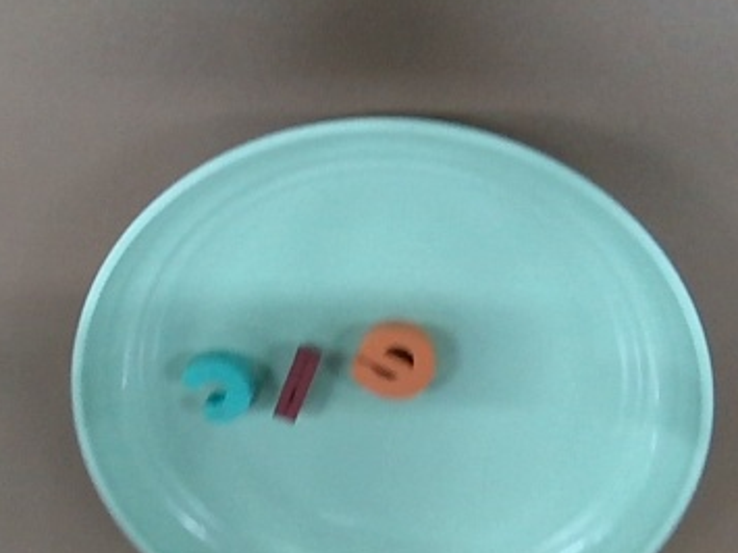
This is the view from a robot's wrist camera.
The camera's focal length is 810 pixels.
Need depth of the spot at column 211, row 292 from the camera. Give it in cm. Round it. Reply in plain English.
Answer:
The range from the camera to the spot at column 211, row 292 is 25 cm.
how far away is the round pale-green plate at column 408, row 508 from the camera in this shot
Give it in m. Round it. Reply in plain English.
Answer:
The round pale-green plate at column 408, row 508 is at a depth of 0.28 m.
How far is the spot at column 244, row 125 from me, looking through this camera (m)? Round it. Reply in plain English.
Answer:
In camera coordinates, the spot at column 244, row 125 has a depth of 0.24 m.
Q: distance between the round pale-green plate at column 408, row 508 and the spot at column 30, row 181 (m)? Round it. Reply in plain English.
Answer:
The actual distance between the round pale-green plate at column 408, row 508 and the spot at column 30, row 181 is close to 0.17 m.
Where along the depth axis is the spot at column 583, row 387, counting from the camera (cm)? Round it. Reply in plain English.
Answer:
In camera coordinates, the spot at column 583, row 387 has a depth of 26 cm.
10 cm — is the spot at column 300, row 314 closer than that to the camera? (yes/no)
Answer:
no
